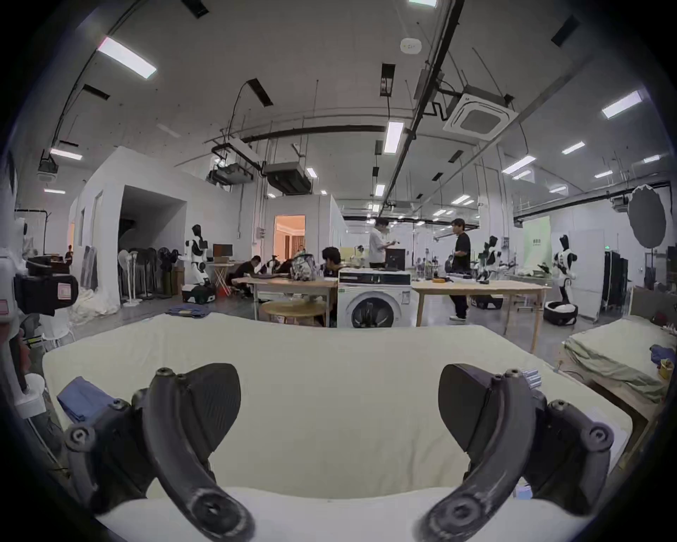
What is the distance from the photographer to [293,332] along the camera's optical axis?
1.001 metres

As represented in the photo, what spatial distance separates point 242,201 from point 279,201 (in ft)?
4.253

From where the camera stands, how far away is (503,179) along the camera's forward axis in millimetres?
4768

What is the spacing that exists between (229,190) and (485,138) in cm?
729.3

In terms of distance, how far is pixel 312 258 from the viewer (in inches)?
74.74

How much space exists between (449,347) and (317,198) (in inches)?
254.67

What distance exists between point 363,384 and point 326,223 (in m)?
6.269

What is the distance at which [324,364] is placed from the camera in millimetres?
693

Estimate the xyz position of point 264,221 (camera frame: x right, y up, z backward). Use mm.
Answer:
(-2602, 1749, -6599)

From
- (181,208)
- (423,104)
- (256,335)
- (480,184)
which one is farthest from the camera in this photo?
(480,184)

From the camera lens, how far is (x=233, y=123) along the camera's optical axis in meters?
4.653

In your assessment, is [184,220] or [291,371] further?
[184,220]

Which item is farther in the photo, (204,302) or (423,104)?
(204,302)

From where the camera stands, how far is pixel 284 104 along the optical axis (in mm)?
4190

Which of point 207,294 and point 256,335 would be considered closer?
point 256,335

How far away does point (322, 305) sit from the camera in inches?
82.35

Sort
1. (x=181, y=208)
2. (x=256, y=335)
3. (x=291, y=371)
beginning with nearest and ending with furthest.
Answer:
(x=291, y=371), (x=256, y=335), (x=181, y=208)

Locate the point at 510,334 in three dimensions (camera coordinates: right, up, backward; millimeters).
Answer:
(2467, -907, -2072)

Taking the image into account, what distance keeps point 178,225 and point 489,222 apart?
29.709ft

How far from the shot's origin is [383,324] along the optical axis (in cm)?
163.9

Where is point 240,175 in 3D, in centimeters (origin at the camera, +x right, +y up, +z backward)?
(-299.1, 291.7, -520.2)

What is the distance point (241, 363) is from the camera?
0.632 meters

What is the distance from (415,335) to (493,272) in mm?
3885
